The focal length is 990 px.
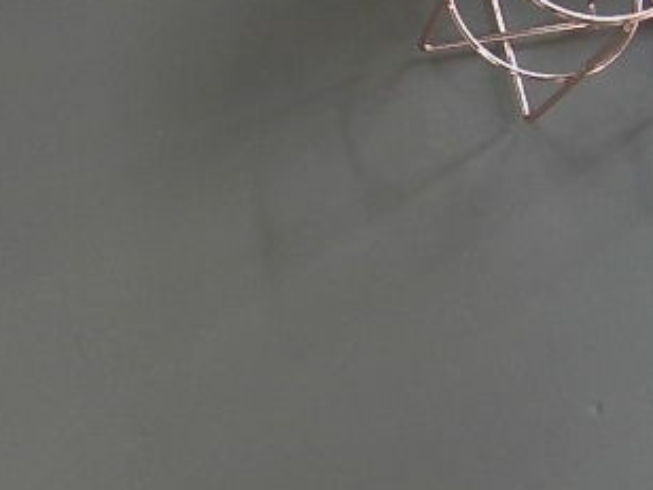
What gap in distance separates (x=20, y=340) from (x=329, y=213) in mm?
145

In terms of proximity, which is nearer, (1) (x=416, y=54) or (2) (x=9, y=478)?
(2) (x=9, y=478)

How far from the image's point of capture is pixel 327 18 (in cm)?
46.7

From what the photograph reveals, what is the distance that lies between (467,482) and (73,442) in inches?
6.61

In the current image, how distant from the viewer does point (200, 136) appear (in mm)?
448

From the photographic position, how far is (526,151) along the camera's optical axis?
1.527 feet

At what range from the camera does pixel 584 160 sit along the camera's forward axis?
1.536ft

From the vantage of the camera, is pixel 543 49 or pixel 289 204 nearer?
pixel 289 204

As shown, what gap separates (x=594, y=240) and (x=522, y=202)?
3.8 cm

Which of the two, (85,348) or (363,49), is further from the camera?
(363,49)

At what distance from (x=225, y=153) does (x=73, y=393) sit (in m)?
0.124

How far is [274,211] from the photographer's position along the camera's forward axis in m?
0.446

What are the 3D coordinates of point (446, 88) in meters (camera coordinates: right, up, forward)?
(0.057, 0.075, 0.467)

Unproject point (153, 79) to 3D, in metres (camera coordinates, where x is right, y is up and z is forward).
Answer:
(-0.080, 0.077, 0.451)

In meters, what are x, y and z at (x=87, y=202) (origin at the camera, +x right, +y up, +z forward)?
(-0.106, 0.019, 0.436)

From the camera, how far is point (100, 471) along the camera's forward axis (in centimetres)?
41.5

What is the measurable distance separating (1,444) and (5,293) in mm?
63

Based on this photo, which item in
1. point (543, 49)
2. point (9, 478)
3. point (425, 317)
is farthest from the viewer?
point (543, 49)

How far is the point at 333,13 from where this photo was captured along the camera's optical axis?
0.468 m

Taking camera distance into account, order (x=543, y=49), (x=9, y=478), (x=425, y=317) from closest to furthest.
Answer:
(x=9, y=478) → (x=425, y=317) → (x=543, y=49)

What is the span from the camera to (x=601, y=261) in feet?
1.505

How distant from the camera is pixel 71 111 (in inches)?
17.46

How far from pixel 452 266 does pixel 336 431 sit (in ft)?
0.297
